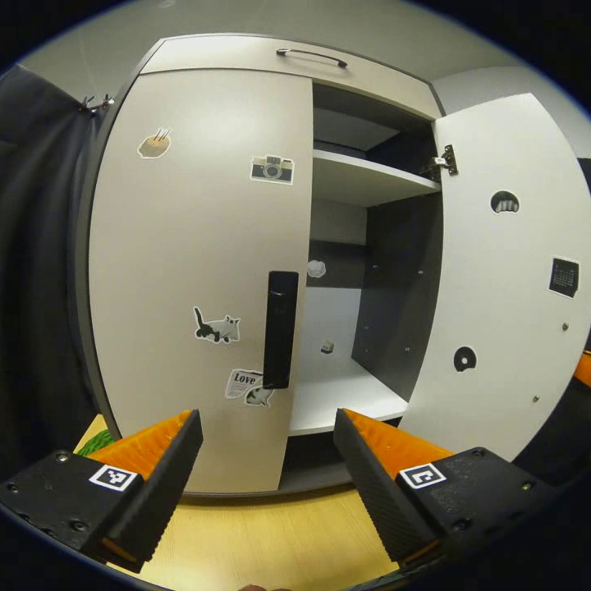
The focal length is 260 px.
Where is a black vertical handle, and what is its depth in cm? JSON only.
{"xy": [284, 280], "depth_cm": 24.8}
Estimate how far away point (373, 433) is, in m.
0.107
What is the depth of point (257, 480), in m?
0.367
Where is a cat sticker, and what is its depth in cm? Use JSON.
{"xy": [218, 331], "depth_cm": 28.7}
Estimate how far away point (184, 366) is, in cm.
28.8
